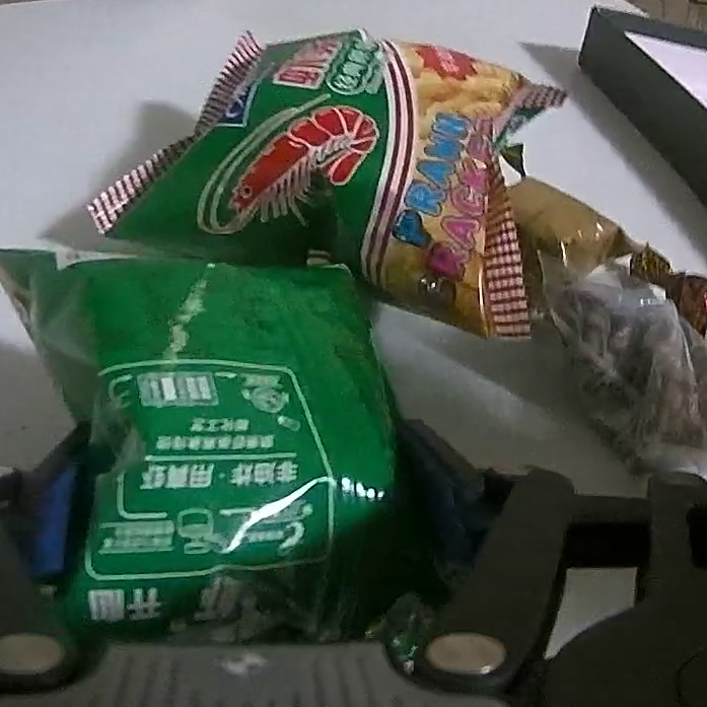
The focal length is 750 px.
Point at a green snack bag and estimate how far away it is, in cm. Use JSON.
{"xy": [232, 397], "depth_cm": 12.0}
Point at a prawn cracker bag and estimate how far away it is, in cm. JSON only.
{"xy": [356, 149], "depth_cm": 21.1}
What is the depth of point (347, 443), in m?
0.12
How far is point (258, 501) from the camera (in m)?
0.11
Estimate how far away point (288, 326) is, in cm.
13.6
